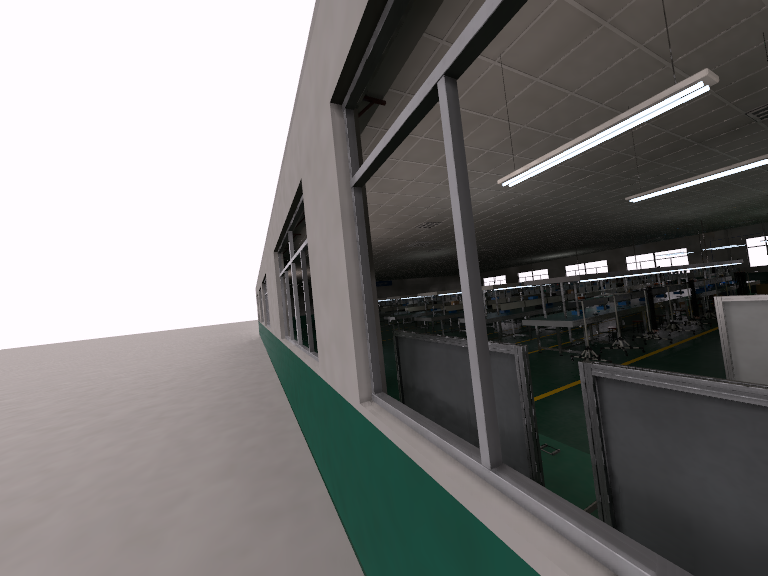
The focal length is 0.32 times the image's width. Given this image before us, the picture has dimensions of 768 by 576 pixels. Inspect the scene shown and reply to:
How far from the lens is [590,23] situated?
224.7 centimetres

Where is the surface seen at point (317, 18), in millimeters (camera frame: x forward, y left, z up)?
(1951, 471, 1910)

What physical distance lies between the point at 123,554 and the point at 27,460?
427.0 centimetres

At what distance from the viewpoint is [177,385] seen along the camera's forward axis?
9.001 m

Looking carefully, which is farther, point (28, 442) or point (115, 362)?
point (115, 362)

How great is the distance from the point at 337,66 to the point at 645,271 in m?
9.751

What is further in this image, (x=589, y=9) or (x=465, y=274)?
(x=589, y=9)

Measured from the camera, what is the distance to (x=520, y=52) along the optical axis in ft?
8.057

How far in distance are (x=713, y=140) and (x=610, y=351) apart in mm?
4662

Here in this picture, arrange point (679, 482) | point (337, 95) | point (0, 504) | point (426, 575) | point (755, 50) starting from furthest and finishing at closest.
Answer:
1. point (0, 504)
2. point (755, 50)
3. point (337, 95)
4. point (426, 575)
5. point (679, 482)

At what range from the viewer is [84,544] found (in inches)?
106.67

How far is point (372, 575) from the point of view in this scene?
1.798 metres

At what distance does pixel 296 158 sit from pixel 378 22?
1.930 metres

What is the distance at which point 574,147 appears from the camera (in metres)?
1.895

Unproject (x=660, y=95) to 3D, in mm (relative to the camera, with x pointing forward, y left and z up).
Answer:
(1475, -1482, 1032)

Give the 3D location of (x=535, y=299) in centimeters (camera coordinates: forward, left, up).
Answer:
(993.9, -547.0, -41.5)

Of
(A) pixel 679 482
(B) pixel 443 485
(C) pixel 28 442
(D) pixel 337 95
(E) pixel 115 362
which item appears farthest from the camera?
(E) pixel 115 362

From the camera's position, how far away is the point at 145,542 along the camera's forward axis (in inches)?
104.51

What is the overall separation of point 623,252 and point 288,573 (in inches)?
1095.86

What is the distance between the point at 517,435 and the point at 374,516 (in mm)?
1078

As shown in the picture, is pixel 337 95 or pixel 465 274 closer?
pixel 465 274

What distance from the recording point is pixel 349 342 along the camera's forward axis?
6.099 ft

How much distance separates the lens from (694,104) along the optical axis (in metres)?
3.520
